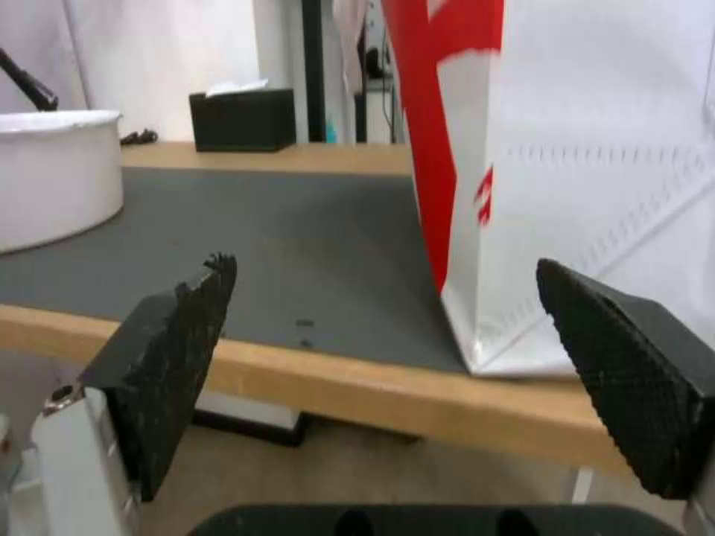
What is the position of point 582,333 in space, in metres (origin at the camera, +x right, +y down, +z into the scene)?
(0.065, 0.015, 0.104)

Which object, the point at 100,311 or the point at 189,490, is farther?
the point at 189,490

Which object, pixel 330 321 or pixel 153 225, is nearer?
pixel 330 321

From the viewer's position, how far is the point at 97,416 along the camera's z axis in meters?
0.070

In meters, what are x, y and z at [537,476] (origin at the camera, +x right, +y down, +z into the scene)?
(0.544, 0.480, 1.094)

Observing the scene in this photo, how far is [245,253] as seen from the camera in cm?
39.1

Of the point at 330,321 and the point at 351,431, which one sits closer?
the point at 330,321

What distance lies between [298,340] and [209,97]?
0.664 meters

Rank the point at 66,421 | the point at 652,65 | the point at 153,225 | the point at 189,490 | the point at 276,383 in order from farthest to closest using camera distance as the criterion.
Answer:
the point at 189,490 > the point at 153,225 > the point at 276,383 > the point at 652,65 > the point at 66,421

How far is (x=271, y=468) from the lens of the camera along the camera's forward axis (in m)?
1.169

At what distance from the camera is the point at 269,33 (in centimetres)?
93.1

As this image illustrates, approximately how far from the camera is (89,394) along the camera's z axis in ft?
0.238

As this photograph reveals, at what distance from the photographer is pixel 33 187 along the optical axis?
1.236ft

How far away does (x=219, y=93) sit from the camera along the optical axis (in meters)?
0.781

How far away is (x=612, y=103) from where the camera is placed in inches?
7.34

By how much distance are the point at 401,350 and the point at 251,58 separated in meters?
0.802

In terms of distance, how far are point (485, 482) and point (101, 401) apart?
3.950 feet

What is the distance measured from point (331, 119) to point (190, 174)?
2.436 feet

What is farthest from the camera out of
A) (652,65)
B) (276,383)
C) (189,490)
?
(189,490)

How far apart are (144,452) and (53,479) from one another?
0.018 metres

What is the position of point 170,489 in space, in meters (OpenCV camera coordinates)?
(-0.595, 0.528, 1.129)

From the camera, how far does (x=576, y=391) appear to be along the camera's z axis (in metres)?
0.237
